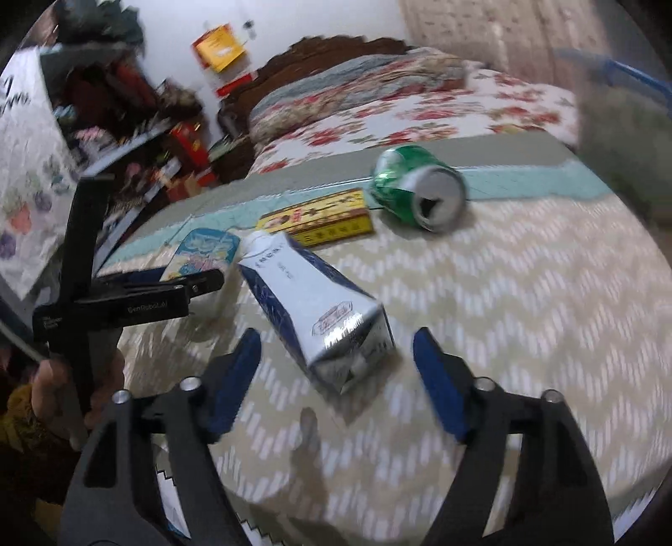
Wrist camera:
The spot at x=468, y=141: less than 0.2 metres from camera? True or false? False.
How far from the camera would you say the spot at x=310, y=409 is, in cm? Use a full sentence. The spot at x=310, y=409 lies at roughly 14.1 centimetres from the camera.
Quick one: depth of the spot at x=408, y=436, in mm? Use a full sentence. The depth of the spot at x=408, y=436 is 111 millimetres.
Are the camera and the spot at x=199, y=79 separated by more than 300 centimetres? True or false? False.
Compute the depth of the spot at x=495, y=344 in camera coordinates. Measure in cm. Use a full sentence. The z-distance from the camera to the spot at x=495, y=344 is 13.1 centimetres.
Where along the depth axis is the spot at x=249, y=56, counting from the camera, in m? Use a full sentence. The spot at x=249, y=56 is at a depth of 1.551 metres.
